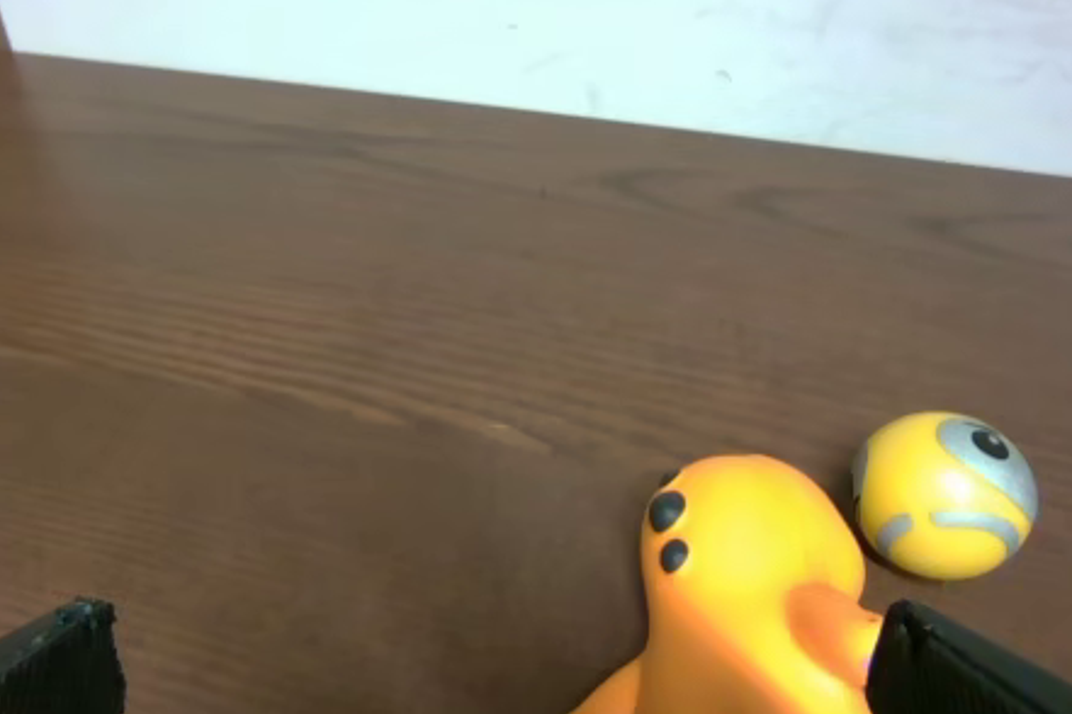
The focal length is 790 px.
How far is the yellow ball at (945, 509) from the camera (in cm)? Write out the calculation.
True size ~ 5.6 cm
Endpoints: (945, 414), (945, 579)
Apparent size = 579 - 414 = 165 px
Depth = focal length * true size / apparent size = 790 * 5.6 / 165 = 26.8 cm
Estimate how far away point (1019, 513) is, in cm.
25.3
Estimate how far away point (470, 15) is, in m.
0.570
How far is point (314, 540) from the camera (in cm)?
28.9
